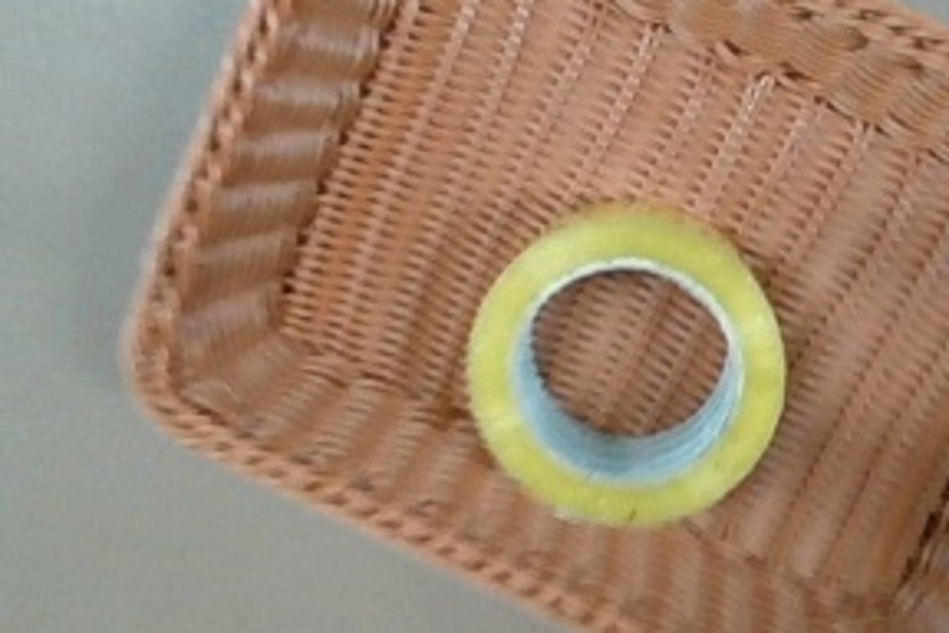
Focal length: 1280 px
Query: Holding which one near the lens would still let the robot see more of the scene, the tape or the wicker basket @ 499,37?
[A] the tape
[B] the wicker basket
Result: A
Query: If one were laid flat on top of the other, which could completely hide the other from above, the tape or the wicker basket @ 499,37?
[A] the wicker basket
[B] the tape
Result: A
